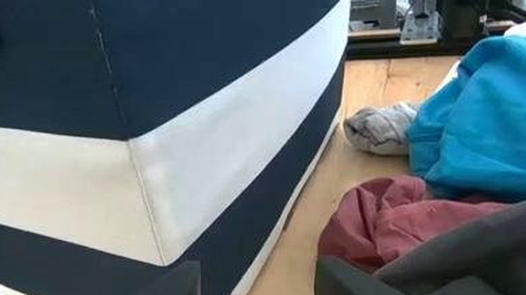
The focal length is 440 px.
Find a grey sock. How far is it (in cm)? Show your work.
Location: (375, 127)
Opposite edges: (382, 108), (382, 154)
Size in pixels = 154 - 108 = 46 px
Real size ≈ 4.4 cm
Distance = focal length × real size / size in pixels = 440 × 4.4 / 46 = 42.1 cm
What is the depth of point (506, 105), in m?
0.297
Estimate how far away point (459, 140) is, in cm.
31.5
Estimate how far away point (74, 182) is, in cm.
19.1
